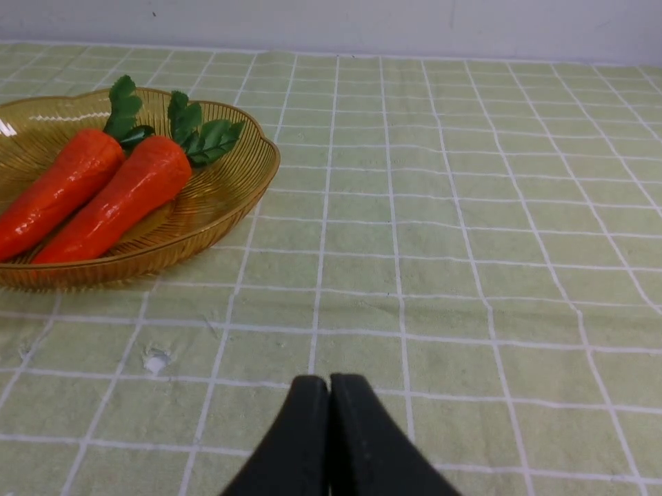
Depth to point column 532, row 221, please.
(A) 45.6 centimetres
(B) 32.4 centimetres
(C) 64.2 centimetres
(A)
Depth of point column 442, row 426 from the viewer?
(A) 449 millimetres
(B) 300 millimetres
(B)
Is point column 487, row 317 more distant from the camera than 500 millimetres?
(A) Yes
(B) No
(B)
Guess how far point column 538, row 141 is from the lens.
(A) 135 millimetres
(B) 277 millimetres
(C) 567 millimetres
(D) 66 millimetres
(C)
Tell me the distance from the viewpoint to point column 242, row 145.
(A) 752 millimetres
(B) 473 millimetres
(B)
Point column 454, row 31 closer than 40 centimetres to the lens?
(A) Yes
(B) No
(B)
